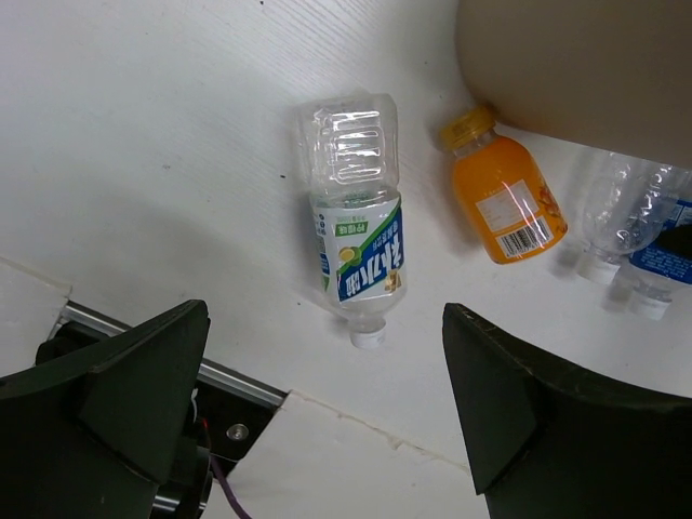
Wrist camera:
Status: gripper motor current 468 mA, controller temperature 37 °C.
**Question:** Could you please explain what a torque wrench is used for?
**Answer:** A torque wrench is used to tighten nuts and bolts to a specific torque.

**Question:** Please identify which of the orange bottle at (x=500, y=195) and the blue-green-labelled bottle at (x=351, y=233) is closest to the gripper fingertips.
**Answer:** the blue-green-labelled bottle

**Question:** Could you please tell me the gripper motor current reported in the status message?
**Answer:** 468 mA

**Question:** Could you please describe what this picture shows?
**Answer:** Several plastic bottles lie on a white surface beside a large tan object, with two dark gripper fingers reaching in from the bottom of the view.

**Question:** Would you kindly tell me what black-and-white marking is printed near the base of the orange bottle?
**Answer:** It is a barcode made of black lines on a white background.

